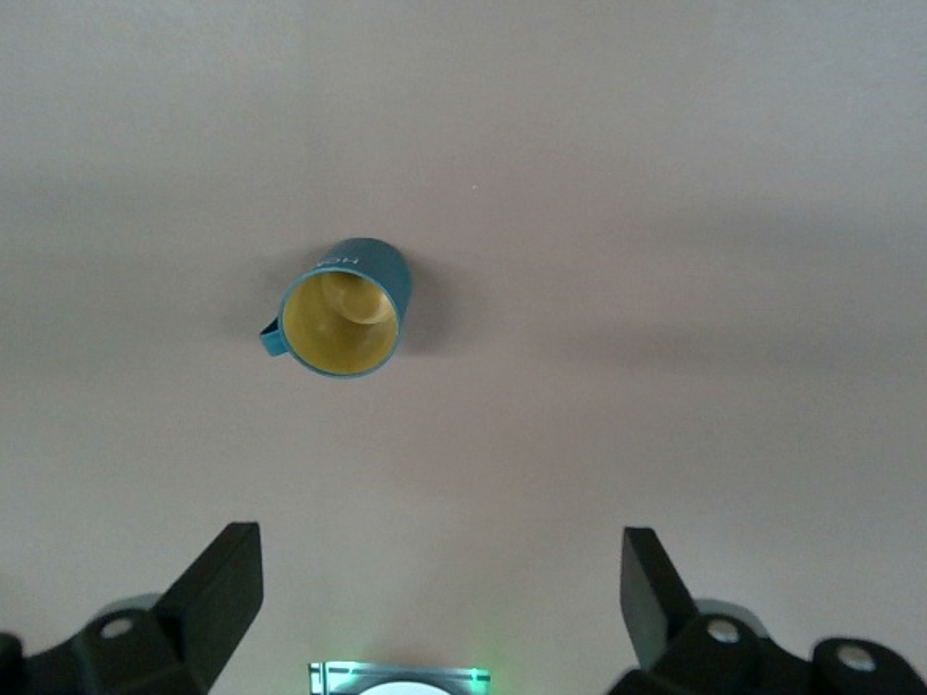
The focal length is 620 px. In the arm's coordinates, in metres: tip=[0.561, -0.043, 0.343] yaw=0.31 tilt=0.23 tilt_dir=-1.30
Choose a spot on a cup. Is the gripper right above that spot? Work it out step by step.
Cup: pixel (337, 322)
Where the gripper would land: (473, 243)
Gap right in the picture: about -0.112 m
Gap up in the picture: about -0.062 m
Picture right, in the arm's axes = (cos(yaw), sin(yaw)) = (cos(0.31), sin(0.31)) = (0.952, 0.305)
Picture up, in the arm's axes = (-sin(yaw), cos(yaw)) = (-0.305, 0.952)
Move = gap right * picture right + gap up * picture up = -0.112 * (0.952, 0.305) + (-0.062) * (-0.305, 0.952) = (-0.088, -0.093) m
New position = tip + move = (0.561, -0.043) + (-0.088, -0.093) = (0.473, -0.136) m
Distance to move = sqrt((-0.088)^2 + (-0.093)^2) = 0.128 m
Lined up (within 0.02 m)? 0.128 >= 0.02, so no
